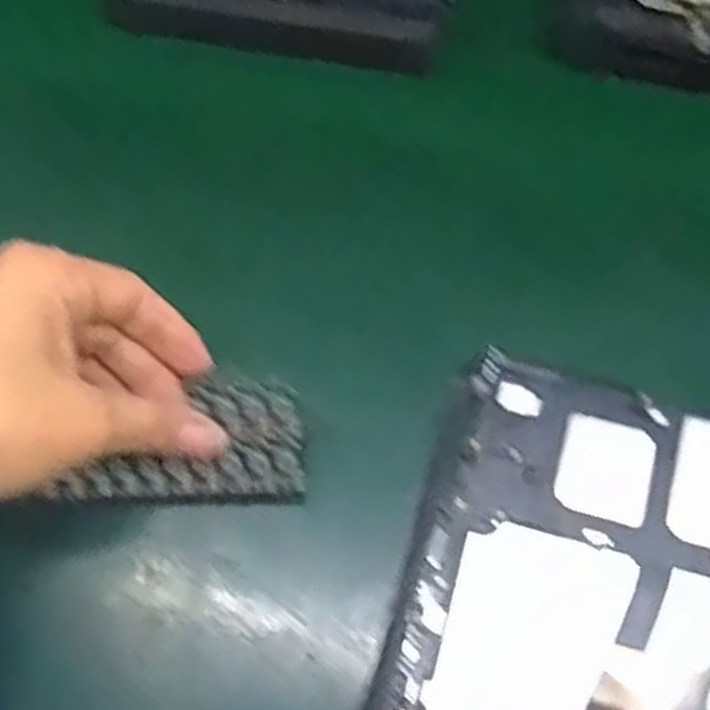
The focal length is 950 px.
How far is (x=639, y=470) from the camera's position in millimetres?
329

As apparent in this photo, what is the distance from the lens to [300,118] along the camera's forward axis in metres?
0.64

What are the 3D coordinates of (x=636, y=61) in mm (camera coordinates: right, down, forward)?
(118, -124, 414)

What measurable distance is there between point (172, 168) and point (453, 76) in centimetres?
21.0

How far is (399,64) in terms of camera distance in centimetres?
41.9

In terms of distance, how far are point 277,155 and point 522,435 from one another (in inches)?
14.89

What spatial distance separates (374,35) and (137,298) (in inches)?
6.64

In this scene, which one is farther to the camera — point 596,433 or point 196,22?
point 196,22

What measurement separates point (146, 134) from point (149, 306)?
37.9 centimetres

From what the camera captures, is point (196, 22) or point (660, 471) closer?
point (660, 471)

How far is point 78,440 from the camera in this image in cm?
28.5

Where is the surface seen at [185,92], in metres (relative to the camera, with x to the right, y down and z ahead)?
(-0.117, -0.178, 0.651)

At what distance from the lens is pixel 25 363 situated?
0.907 ft

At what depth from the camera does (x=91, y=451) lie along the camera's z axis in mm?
292

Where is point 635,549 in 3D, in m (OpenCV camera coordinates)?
(0.092, 0.065, 0.318)

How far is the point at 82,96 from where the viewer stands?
64.9 centimetres

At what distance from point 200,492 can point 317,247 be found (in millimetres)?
344

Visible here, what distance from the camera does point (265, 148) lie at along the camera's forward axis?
65.9 cm

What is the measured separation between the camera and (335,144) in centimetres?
64.1

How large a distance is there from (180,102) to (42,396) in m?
0.42
